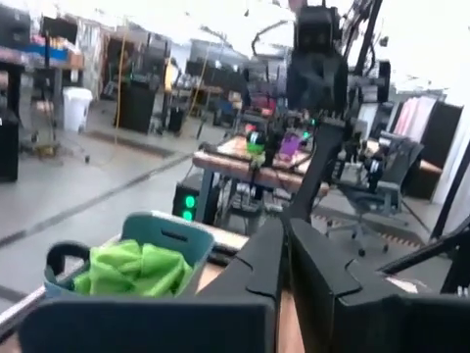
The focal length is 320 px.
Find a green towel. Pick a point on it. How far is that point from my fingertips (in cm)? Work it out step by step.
Where the fingertips would meet: pixel (288, 234), depth ≈ 11.0 cm
Green towel: pixel (144, 271), depth ≈ 51.2 cm
Ahead = object depth - fingertip depth = 51.2 - 11.0 = 40.2 cm
Right of the fingertips ≈ -19.5 cm
Down from the fingertips ≈ 12.9 cm
Total distance = sqrt(ahead^2 + right^2 + down^2) = sqrt(40.2^2 + (-19.5)^2 + 12.9^2) = 46.5 cm
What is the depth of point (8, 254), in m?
1.93
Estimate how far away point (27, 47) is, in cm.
370.1
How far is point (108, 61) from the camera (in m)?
5.37
